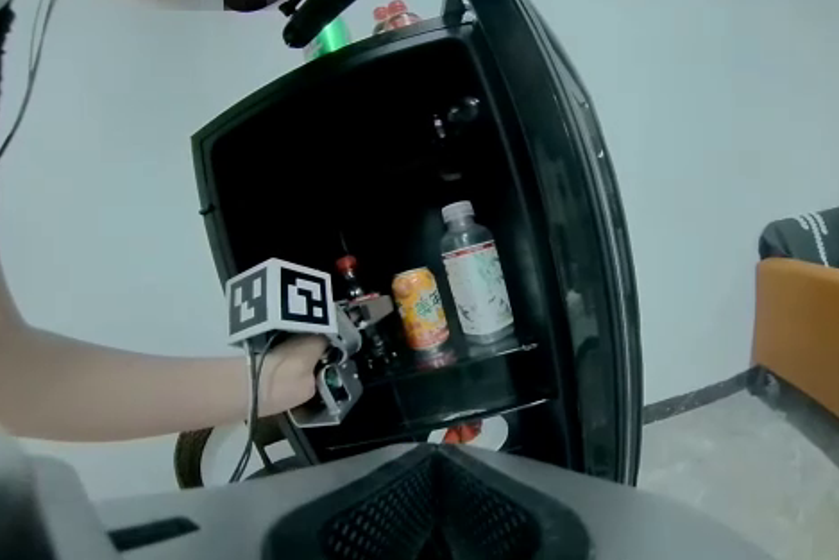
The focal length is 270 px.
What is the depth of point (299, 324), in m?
0.213
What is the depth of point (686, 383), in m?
0.744
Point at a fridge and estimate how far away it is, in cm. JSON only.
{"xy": [503, 126], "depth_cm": 21.2}
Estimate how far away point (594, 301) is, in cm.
20.1
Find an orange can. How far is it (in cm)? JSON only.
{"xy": [415, 288], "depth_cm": 35.5}
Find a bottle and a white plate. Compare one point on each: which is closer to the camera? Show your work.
Bottle: at (471, 260), depth ≈ 31.6 cm
White plate: at (494, 428), depth ≈ 46.5 cm
Depths: 31.6 < 46.5
Closer to the camera: bottle
